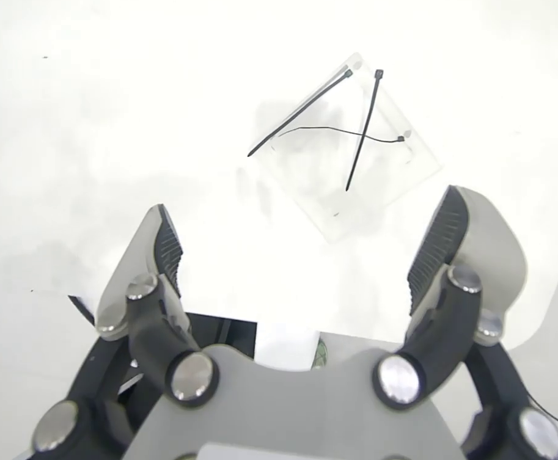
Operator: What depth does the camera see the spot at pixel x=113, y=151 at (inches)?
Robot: 9.6 in
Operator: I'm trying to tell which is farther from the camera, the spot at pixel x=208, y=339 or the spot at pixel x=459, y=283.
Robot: The spot at pixel x=208, y=339
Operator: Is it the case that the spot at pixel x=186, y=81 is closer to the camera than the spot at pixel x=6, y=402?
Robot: Yes
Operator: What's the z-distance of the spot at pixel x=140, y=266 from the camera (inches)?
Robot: 3.9 in
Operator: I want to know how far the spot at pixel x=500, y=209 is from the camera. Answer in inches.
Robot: 8.1 in
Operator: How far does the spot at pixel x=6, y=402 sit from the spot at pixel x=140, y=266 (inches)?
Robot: 86.5 in
